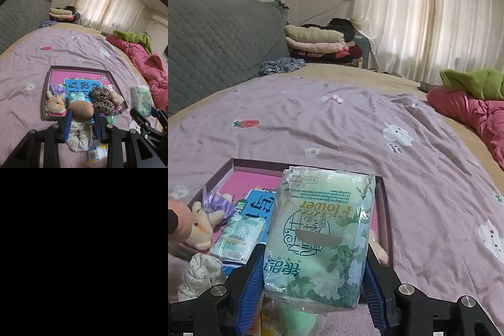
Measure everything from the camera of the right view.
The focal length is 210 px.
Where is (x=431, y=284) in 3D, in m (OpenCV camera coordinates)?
(0.139, 0.156, 0.246)

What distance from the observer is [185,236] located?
13.5 centimetres

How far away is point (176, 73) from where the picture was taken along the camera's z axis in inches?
23.91

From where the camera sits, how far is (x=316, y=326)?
0.614ft

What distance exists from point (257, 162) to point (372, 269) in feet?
1.182

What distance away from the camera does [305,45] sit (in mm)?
1635

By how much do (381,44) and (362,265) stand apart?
284.3cm

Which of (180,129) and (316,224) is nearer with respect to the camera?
(316,224)

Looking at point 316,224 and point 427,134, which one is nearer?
point 316,224

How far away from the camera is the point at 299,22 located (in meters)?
2.136

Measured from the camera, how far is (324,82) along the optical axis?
0.984 m

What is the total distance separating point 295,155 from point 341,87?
592 mm

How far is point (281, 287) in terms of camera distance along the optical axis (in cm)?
8.9

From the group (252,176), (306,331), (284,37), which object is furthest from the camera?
(284,37)

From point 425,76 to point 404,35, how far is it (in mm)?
575

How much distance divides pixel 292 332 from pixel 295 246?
13.3 centimetres

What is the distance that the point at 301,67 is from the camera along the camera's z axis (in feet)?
4.699

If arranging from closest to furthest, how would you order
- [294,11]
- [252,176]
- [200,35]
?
1. [252,176]
2. [200,35]
3. [294,11]

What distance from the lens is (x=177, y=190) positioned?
12.86 inches

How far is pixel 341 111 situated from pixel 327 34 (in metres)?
1.351

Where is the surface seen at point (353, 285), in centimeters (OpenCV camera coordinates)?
(0.9, 5.3, 8.7)

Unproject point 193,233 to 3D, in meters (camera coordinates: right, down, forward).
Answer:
(-0.189, 0.083, 0.230)

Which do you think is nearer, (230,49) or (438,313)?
(438,313)
